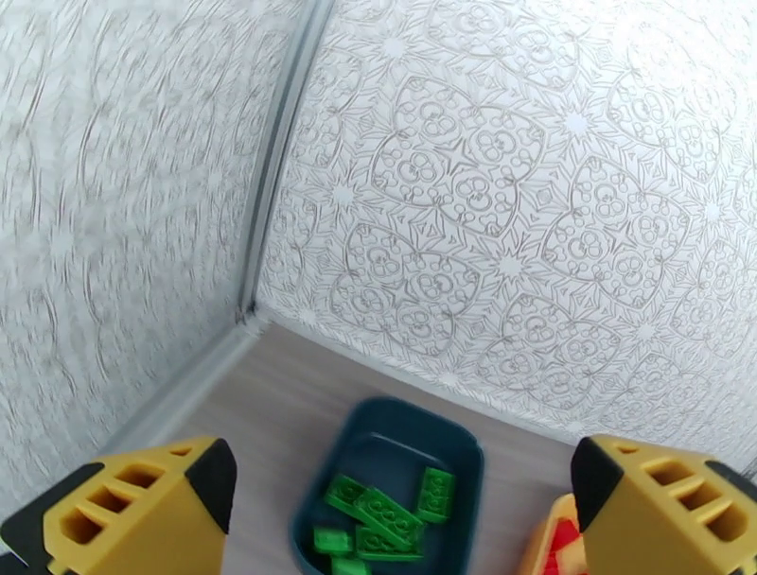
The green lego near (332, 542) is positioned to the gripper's left.
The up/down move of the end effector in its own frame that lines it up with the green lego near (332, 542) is 271mm down.
